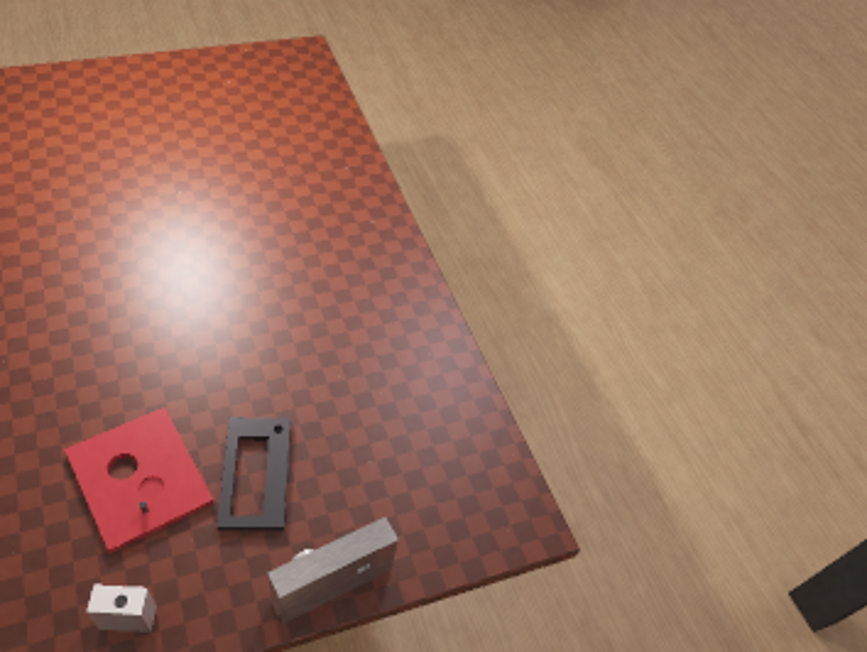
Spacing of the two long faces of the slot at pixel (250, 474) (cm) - 4.3 centimetres
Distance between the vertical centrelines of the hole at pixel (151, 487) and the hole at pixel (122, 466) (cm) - 5.3 centimetres
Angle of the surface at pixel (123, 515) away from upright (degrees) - 90°
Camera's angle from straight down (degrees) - 40°
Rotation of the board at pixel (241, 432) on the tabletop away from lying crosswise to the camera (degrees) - 87°
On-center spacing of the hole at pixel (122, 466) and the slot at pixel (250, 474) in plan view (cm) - 17.3 centimetres
